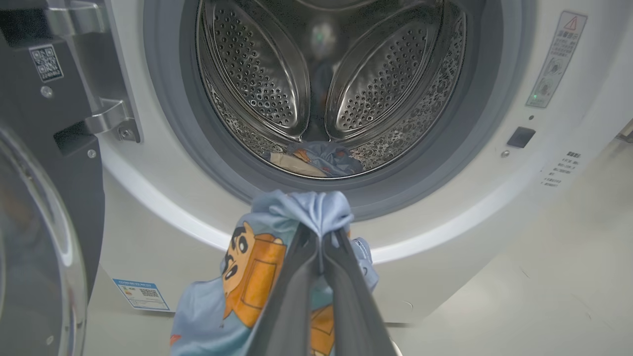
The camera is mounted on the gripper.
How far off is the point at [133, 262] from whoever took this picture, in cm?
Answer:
about 34.1 centimetres
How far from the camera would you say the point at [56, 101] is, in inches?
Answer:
about 6.3 inches
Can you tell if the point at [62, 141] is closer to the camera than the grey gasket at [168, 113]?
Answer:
yes
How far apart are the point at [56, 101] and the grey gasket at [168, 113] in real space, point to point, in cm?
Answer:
about 7.9 centimetres
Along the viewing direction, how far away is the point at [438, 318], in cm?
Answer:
about 64.4 centimetres
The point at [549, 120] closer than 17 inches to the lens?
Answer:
yes
